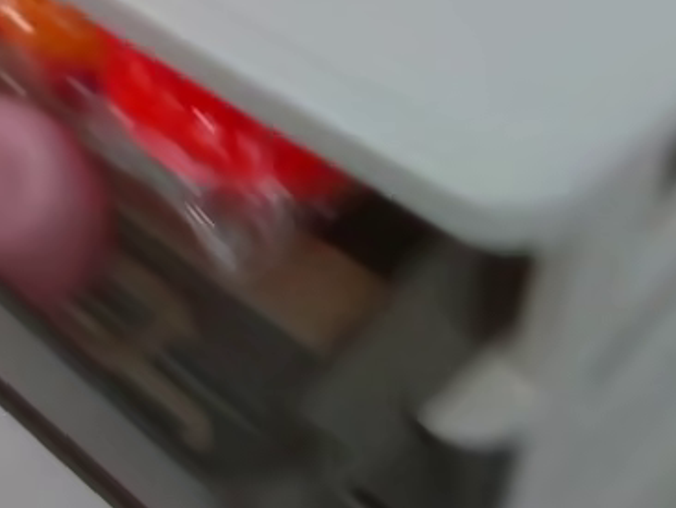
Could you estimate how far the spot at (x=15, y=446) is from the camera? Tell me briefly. It's about 0.503 meters away.
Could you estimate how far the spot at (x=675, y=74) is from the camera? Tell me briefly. It's about 0.254 meters away.
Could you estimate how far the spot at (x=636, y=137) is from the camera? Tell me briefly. It's about 0.249 meters away.
